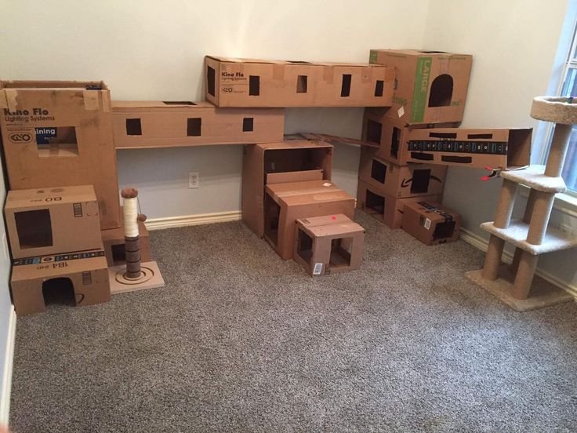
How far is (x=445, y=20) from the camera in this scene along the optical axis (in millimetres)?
3260

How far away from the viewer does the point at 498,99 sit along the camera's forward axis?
115 inches

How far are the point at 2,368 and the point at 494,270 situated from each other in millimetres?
2413

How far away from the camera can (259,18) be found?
296 centimetres

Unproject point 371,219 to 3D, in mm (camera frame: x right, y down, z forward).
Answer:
(626, 21, 3533)

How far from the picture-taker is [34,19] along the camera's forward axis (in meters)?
2.48

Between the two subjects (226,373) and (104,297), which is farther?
(104,297)

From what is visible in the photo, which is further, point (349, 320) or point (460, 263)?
point (460, 263)

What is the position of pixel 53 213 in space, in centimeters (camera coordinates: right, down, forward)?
(-109, -1, 219)

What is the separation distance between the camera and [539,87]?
8.75 feet

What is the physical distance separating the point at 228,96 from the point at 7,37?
3.85 feet

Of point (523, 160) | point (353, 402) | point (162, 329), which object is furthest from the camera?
point (523, 160)

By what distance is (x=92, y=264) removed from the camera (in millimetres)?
2223

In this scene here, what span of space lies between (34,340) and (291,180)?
1.67 metres

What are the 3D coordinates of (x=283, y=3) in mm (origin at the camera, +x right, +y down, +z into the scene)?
(-32, -1350, 2990)

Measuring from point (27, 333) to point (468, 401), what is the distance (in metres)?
1.84

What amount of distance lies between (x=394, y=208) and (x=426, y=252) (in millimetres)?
421

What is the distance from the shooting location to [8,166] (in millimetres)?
2252

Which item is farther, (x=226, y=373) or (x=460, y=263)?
(x=460, y=263)

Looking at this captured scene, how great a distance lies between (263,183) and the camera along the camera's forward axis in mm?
2951

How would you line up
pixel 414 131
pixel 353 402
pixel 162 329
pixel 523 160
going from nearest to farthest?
pixel 353 402
pixel 162 329
pixel 523 160
pixel 414 131

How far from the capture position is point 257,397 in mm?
1772

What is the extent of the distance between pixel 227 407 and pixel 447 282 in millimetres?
1515
